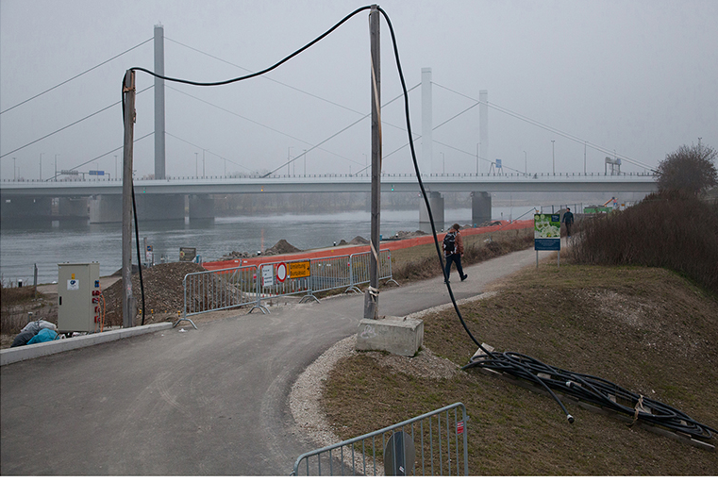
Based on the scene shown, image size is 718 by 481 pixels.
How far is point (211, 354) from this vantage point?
9076mm

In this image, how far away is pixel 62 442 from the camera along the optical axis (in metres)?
5.83

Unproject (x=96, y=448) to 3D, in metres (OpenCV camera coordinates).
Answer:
(-2.57, 2.04, 5.71)

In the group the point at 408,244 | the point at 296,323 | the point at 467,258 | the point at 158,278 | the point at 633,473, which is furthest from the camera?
the point at 408,244

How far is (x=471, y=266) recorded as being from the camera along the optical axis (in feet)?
71.9

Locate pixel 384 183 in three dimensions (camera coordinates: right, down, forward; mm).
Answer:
(3527, -7852, 79602)

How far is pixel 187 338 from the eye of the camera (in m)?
10.1

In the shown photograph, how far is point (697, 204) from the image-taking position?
30364 mm

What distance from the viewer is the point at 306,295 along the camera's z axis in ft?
47.8

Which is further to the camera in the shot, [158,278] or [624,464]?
[158,278]

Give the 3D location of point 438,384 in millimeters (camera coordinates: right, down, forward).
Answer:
(1137, 2064, 8205)

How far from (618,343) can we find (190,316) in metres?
10.1

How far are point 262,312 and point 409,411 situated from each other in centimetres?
626

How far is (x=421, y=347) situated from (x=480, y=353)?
1.38 meters

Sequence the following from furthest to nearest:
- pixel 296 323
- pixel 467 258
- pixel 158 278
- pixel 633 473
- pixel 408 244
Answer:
pixel 408 244
pixel 467 258
pixel 158 278
pixel 296 323
pixel 633 473

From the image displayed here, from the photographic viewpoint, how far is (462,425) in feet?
17.6

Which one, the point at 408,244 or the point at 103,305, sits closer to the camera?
the point at 103,305

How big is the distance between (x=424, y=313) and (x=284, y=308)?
3.31 m

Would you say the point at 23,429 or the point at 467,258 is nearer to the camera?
the point at 23,429

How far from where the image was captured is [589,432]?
8.30 metres

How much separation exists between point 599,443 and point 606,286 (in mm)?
9419

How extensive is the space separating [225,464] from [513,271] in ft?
52.7

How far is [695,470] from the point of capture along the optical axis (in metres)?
8.00
